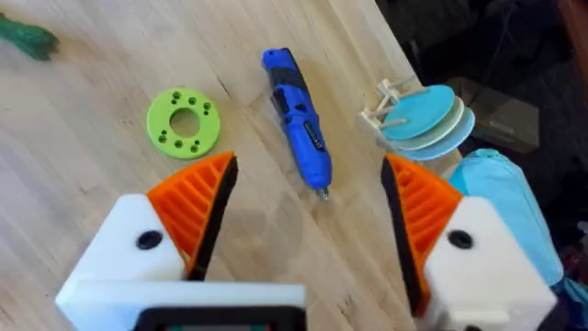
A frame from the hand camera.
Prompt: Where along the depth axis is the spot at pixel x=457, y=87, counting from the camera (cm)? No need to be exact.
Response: 172

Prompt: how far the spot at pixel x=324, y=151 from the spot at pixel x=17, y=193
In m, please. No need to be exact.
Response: 0.36

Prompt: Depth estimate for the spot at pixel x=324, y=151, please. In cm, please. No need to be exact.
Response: 48

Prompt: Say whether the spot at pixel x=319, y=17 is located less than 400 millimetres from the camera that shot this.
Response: no

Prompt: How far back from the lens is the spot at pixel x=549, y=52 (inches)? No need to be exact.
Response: 89

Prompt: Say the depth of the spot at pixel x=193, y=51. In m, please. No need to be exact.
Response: 0.46

